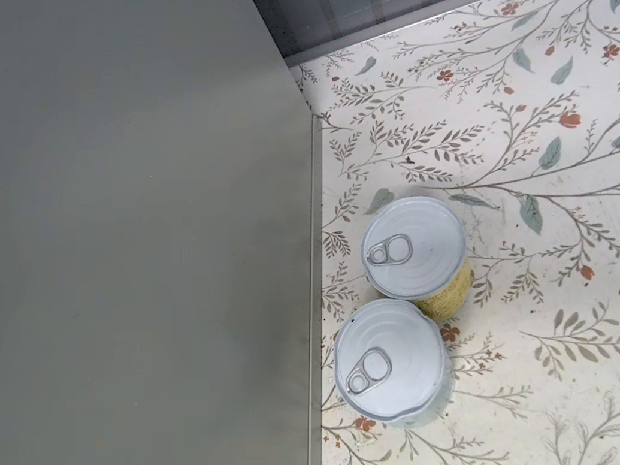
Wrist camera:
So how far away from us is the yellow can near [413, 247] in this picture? ~28 cm
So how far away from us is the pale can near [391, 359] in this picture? ~25 cm
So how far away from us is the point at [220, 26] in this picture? ~28 cm
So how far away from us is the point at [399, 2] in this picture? ~49 cm
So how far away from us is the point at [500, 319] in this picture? ~29 cm
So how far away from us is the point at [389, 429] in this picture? ~29 cm
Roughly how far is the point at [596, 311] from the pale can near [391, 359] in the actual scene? ~15 cm
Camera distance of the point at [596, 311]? ~27 cm
